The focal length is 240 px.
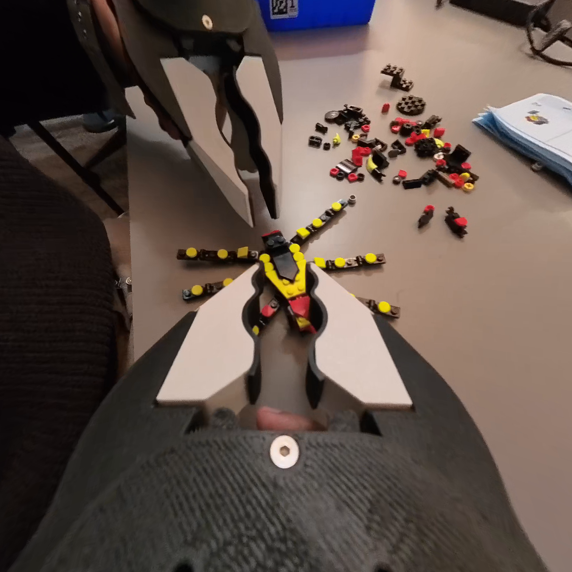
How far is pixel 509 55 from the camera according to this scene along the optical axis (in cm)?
31.7

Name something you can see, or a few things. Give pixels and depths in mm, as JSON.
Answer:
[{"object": "blue bin", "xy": [315, 12], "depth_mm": 352}, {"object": "booklet", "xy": [526, 130], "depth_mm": 237}, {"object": "spider", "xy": [283, 263], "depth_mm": 175}]

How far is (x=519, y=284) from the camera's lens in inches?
7.23

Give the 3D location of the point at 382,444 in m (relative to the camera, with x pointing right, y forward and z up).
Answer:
(0.021, 0.051, -0.034)

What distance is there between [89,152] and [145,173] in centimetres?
151.4

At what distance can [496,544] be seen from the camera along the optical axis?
0.127ft

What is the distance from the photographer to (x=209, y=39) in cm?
14.3

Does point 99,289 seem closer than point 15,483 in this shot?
No

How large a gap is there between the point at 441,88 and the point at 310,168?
0.21 metres

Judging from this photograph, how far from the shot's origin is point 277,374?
163mm

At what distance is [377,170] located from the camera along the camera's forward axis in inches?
9.09

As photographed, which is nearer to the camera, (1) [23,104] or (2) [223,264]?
(2) [223,264]

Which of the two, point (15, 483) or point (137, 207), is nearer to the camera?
point (15, 483)

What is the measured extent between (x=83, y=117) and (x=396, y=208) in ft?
6.27

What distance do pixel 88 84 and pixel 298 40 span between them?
297 millimetres

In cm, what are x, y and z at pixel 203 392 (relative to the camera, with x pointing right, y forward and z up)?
(-2.2, 6.5, -2.9)

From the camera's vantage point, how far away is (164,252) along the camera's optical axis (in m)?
0.21

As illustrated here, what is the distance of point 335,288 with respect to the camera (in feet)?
0.35
